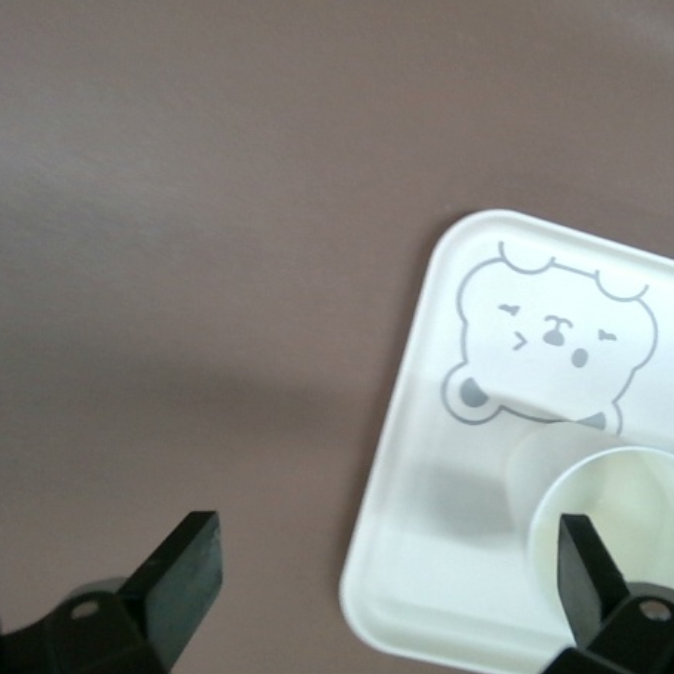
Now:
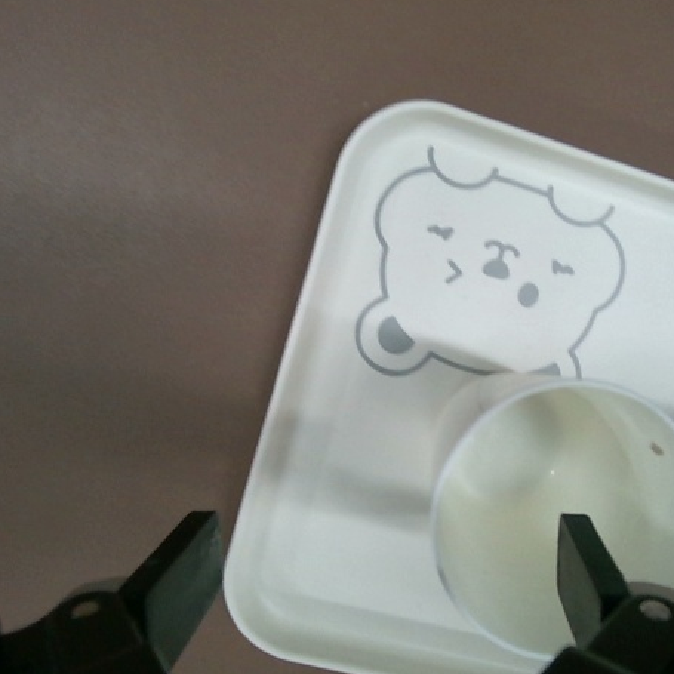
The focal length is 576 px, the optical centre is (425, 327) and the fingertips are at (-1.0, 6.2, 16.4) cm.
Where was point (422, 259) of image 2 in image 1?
[495, 332]
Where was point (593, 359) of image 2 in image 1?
[632, 408]
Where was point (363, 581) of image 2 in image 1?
[450, 590]
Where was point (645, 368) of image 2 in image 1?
out of view
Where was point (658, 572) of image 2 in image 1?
out of view
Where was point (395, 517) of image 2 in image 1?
[475, 538]
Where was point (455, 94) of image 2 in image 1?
[522, 199]
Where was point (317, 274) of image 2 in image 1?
[413, 347]
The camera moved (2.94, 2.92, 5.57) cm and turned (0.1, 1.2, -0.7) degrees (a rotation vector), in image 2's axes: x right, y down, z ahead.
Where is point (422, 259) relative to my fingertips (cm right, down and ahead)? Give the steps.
Match in image 1: (495, 332)
Lens distortion: small
Corrected for the turn = (495, 332) rotated by (-0.1, -1.2, 0.7) degrees = (483, 334)
Disparity in y = 334 − 259 = 75 px
Pixels from centre = 334 − 327 = 7 px
Depth = (focal length × move down − pixels from centre × move ahead) / disparity = (576 × 2.92 − 7 × 5.57) / 75 = (1681.92 − 38.99) / 75 = 1642.93 / 75 = 21.9 cm
Right of the camera = (x − centre x) × depth / focal length = (422 − 425) × 21.9 / 576 = -0.1 cm
Down from the camera = (y − centre y) × depth / focal length = (259 − 327) × 21.9 / 576 = -2.6 cm
Offset = (right, down, depth) − fingertips = (-0.1, -2.6, 21.9) − (-1.0, 6.2, 16.4) = (0.9, -8.8, 5.5) cm
Would closing now pinch that exact spot? no
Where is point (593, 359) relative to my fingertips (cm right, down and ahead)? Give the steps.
Match in image 1: (632, 408)
Lens distortion: small
Corrected for the turn = (632, 408) rotated by (-0.1, -1.2, 0.7) degrees = (618, 411)
Disparity in y = 411 − 359 = 52 px
Pixels from centre = 411 − 327 = 84 px
Depth = (focal length × move down − pixels from centre × move ahead) / disparity = (576 × 2.92 − 84 × 5.57) / 52 = (1681.92 − 467.88) / 52 = 1214.04 / 52 = 23.3 cm
Right of the camera = (x − centre x) × depth / focal length = (593 − 425) × 23.3 / 576 = 6.8 cm
Down from the camera = (y − centre y) × depth / focal length = (359 − 327) × 23.3 / 576 = 1.3 cm
Offset = (right, down, depth) − fingertips = (6.8, 1.3, 23.3) − (-1.0, 6.2, 16.4) = (7.8, -4.9, 6.9) cm
Would closing now pinch that exact spot? no
